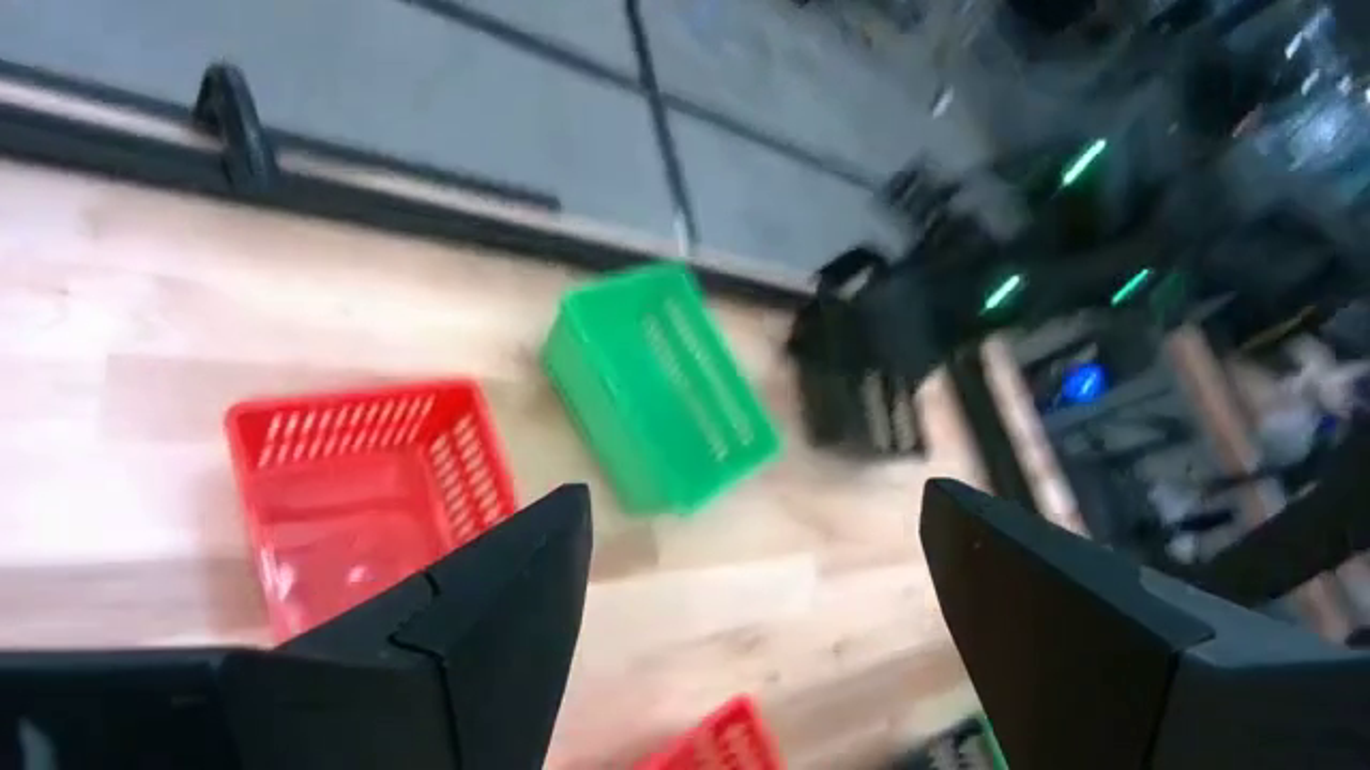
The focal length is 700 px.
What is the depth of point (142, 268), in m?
0.34
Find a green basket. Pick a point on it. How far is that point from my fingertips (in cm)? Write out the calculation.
Where the fingertips would meet: at (756, 514), depth ≈ 11.0 cm
Green basket: at (673, 420), depth ≈ 50.9 cm
Ahead = object depth - fingertip depth = 50.9 - 11.0 = 39.9 cm
Right of the fingertips ≈ -2.4 cm
Down from the fingertips ≈ 0.1 cm
Distance = √(ahead² + right² + down²) = √(39.9² + (-2.4)² + 0.1²) = 40.0 cm
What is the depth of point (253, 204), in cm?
38.3
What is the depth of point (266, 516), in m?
0.32
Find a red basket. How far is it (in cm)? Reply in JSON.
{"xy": [369, 467], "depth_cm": 35.5}
